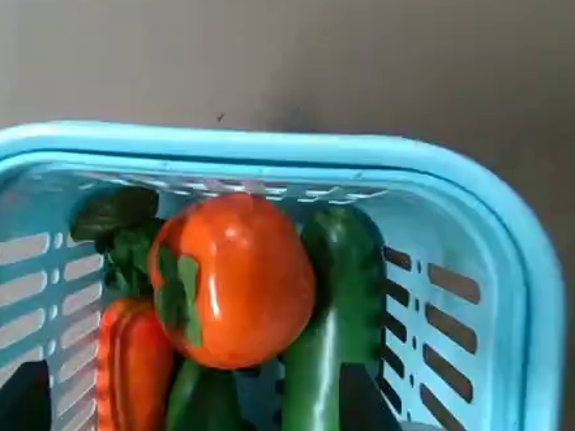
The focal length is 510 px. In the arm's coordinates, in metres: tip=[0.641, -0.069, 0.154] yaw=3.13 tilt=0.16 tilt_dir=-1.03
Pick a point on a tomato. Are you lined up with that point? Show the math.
Tomato: at (230, 283)
Where the gripper would land: (219, 320)
Offset right in the image ≈ 0.005 m
Offset up in the image ≈ 0.017 m
Image right, in the arm's axes = (cos(yaw), sin(yaw)) = (cos(3.13), sin(3.13)) = (-1.000, 0.012)
Image up, in the arm's axes = (-sin(yaw), cos(yaw)) = (-0.012, -1.000)
Move = offset right × image right + offset up × image up = 0.005 × (-1.000, 0.012) + 0.017 × (-0.012, -1.000) = (-0.005, -0.017) m
Goal = tip + move = (0.641, -0.069) + (-0.005, -0.017) = (0.636, -0.086) m
Distance to move = √((-0.005)² + (-0.017)²) = 0.018 m
Lined up (within 0.02 m)? 0.018 < 0.02, so yes
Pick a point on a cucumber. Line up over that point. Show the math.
Cucumber: at (322, 371)
Where the gripper would land: (219, 320)
Offset right in the image ≈ 0.048 m
Offset up in the image ≈ -0.035 m
Image right, in the arm's axes = (cos(yaw), sin(yaw)) = (cos(3.13), sin(3.13)) = (-1.000, 0.012)
Image up, in the arm's axes = (-sin(yaw), cos(yaw)) = (-0.012, -1.000)
Move = offset right × image right + offset up × image up = 0.048 × (-1.000, 0.012) + (-0.035) × (-0.012, -1.000) = (-0.048, 0.036) m
Goal = tip + move = (0.641, -0.069) + (-0.048, 0.036) = (0.593, -0.033) m
Distance to move = √((-0.048)² + 0.036²) = 0.060 m
Lined up already (within 0.02 m)? 0.060 ≥ 0.02, so no
